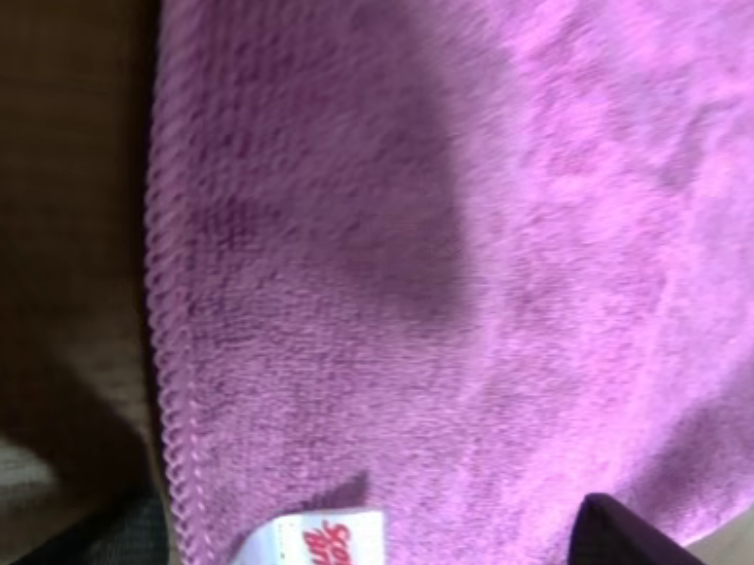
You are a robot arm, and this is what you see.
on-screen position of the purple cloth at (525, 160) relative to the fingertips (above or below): above
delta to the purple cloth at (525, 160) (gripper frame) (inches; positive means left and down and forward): -1.3, -1.7, +2.0
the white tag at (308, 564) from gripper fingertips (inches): 1.0
